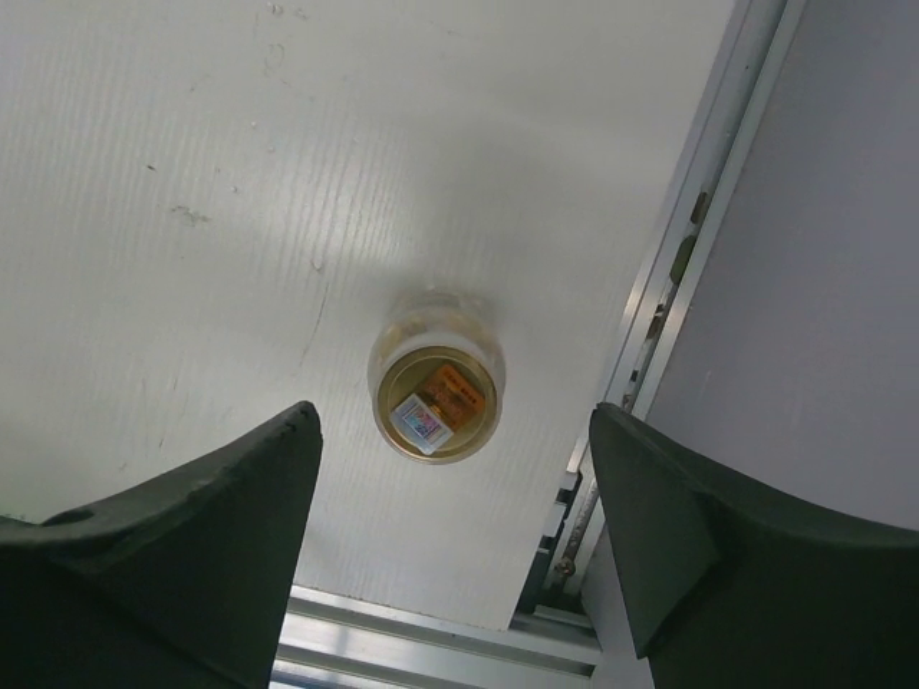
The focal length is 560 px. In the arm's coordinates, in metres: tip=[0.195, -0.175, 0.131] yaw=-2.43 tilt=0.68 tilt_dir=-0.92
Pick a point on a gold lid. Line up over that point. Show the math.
Gold lid: at (412, 369)
Where the gripper would land: (453, 394)
Error right in the image ≈ -0.012 m
Error up in the image ≈ 0.008 m
Image right, in the arm's axes = (cos(yaw), sin(yaw)) = (cos(-2.43), sin(-2.43)) = (-0.757, -0.653)
Image up, in the arm's axes = (-sin(yaw), cos(yaw)) = (0.653, -0.757)
Move = error right * image right + error up * image up = -0.012 * (-0.757, -0.653) + 0.008 * (0.653, -0.757) = (0.014, 0.002) m
Goal = tip + move = (0.195, -0.175) + (0.014, 0.002) = (0.209, -0.173) m
Length of the move = sqrt(0.014^2 + 0.002^2) = 0.014 m
Already lined up (within 0.02 m)? 0.014 < 0.02, so yes
